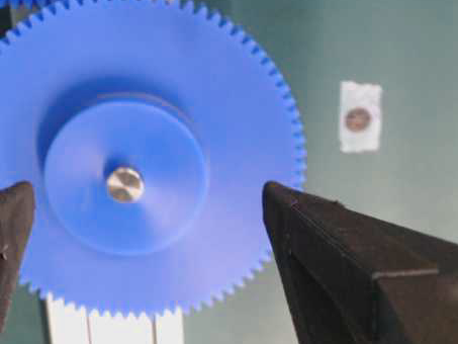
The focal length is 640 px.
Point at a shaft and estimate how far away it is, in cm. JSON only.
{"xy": [124, 184], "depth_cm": 21.7}
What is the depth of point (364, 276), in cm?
9.8
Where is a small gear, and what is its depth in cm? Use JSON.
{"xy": [129, 154], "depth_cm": 21.6}
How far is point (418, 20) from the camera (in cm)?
27.9
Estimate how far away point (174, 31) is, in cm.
20.8
